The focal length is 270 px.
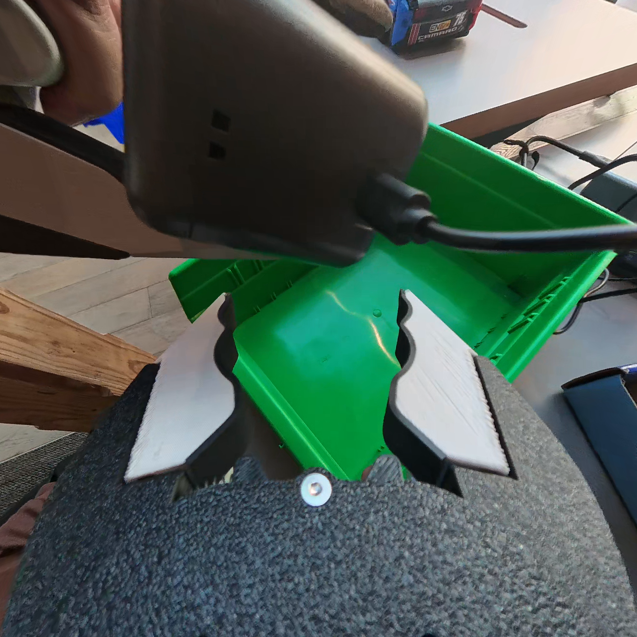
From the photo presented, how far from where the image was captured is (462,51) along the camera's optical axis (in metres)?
0.378

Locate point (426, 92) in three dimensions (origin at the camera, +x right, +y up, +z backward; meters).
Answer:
(0.137, 0.286, -0.338)

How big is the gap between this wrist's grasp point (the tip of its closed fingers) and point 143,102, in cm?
11.6

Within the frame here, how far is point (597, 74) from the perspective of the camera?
0.334m

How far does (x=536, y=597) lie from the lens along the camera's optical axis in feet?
0.130

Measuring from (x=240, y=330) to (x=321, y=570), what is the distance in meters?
0.262

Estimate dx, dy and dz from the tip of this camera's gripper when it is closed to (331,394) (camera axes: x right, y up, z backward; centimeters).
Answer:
(1.3, -8.7, -10.1)

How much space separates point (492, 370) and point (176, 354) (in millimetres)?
104

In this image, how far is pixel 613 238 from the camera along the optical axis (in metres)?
0.039

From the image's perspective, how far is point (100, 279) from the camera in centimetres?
119.2

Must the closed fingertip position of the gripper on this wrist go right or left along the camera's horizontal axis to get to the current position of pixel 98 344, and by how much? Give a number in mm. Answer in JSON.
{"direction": "left", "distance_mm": 552}

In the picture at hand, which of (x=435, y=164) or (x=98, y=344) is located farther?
(x=98, y=344)

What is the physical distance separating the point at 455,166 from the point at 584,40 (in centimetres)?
35.4

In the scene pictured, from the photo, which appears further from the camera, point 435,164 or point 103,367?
point 103,367

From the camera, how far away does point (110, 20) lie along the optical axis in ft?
0.296

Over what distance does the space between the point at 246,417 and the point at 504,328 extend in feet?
0.824

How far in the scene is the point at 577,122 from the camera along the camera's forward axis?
0.401 meters

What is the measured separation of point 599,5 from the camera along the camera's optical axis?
0.424m

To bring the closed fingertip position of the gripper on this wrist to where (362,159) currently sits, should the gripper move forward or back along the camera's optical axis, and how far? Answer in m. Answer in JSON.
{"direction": "back", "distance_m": 0.095}

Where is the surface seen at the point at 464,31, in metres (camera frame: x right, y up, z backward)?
(0.207, 0.407, -0.379)

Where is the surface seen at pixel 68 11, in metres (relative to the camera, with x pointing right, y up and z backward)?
(-0.075, 0.093, -0.080)

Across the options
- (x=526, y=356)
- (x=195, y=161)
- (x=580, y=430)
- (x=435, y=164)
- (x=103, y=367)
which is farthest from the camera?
(x=103, y=367)

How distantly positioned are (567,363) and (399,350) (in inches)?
9.98

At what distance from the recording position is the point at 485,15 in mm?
428

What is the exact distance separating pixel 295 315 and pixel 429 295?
14.9cm

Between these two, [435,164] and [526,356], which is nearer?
[526,356]

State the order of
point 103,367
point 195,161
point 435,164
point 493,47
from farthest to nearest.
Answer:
point 103,367 > point 493,47 > point 435,164 > point 195,161
